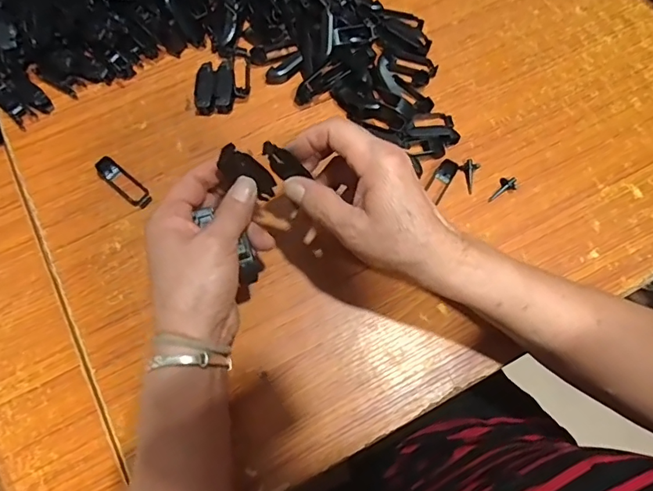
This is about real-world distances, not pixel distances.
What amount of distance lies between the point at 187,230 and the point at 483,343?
0.251 meters

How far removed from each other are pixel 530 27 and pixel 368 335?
0.358 m

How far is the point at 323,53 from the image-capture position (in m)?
0.438

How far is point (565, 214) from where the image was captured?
419mm

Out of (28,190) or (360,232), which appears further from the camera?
(28,190)

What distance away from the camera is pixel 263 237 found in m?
0.342

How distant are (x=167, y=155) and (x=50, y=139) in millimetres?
110

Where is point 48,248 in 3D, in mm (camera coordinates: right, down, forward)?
(-239, 3, 399)

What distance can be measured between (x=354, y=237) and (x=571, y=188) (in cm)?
24.9

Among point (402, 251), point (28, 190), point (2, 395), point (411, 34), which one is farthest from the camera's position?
point (411, 34)

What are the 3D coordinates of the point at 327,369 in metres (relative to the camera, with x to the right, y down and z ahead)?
(0.001, 0.100, 0.377)

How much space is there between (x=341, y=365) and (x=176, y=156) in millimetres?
238

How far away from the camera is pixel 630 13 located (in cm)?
48.4

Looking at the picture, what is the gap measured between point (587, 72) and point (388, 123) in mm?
211

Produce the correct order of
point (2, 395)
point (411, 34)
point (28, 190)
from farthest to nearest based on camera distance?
point (411, 34) → point (28, 190) → point (2, 395)

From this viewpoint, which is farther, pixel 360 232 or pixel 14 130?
pixel 14 130

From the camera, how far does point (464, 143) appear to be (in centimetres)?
44.1

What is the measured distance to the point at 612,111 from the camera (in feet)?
1.469

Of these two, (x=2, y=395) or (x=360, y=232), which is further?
(x=2, y=395)

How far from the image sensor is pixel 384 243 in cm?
29.1

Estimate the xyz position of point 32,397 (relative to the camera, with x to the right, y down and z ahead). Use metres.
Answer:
(-0.232, 0.119, 0.367)

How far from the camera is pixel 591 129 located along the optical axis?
0.442 m

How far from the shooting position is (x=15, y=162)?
422 millimetres
